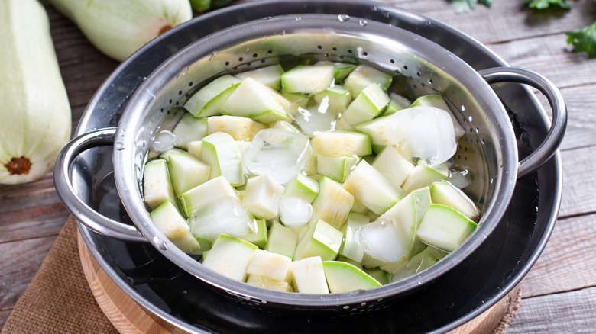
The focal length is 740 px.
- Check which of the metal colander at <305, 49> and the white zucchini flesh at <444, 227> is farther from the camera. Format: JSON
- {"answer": "metal colander"}
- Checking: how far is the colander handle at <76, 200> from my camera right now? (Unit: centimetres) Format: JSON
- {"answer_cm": 39.7}
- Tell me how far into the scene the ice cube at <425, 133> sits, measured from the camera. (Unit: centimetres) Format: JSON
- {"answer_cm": 45.9}
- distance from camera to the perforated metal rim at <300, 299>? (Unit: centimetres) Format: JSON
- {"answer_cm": 37.7}
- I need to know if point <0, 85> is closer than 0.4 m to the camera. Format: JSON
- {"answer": false}
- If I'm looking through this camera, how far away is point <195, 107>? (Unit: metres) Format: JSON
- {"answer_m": 0.484}
